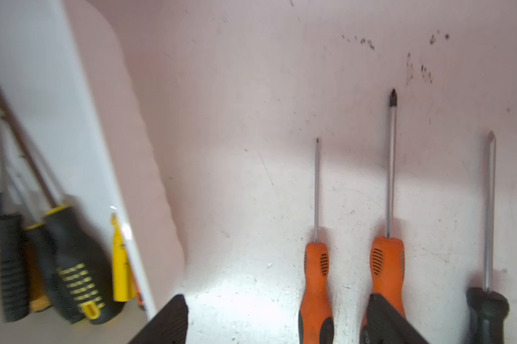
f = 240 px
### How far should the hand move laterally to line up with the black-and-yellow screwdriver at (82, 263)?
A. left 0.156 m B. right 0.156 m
A

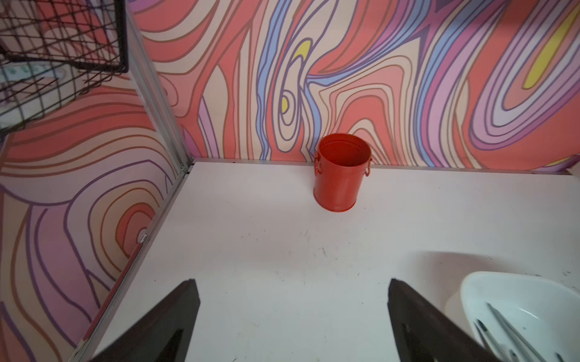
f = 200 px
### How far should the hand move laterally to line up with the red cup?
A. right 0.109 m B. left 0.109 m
A

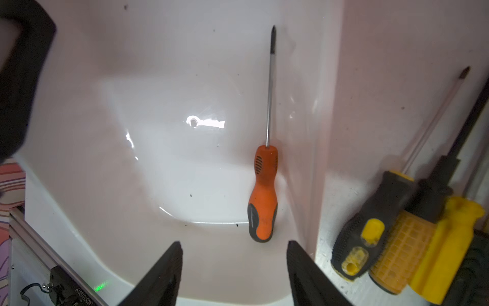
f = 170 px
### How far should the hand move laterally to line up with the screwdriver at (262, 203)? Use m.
Right 0.019 m

